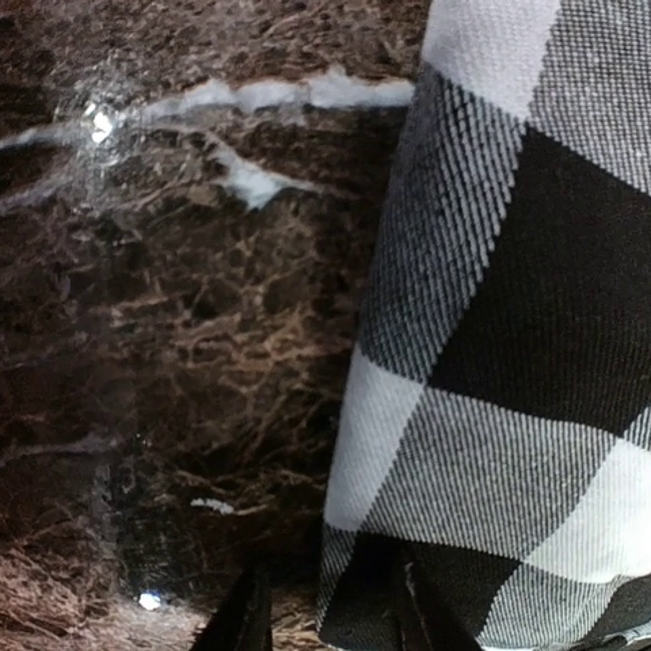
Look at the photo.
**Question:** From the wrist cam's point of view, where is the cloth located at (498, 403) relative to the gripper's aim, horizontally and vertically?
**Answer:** 2.7 centimetres right and 4.5 centimetres up

